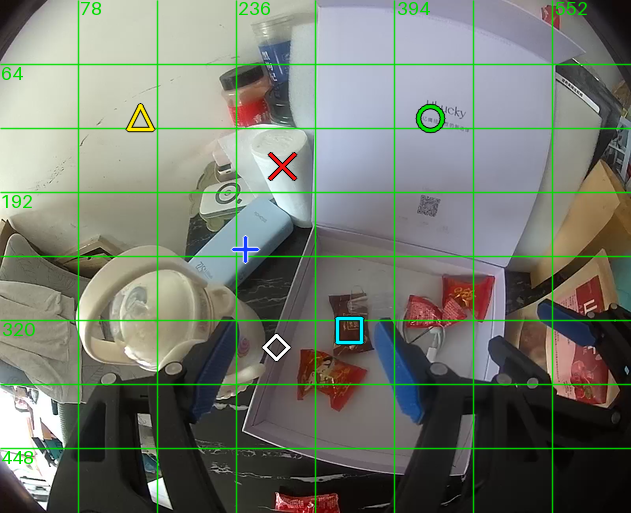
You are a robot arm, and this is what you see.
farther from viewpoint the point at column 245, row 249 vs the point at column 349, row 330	the point at column 245, row 249
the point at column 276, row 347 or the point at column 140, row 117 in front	the point at column 276, row 347
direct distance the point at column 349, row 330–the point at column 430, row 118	0.21 m
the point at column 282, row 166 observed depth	0.21 m
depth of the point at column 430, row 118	0.15 m
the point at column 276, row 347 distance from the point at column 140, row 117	0.41 m
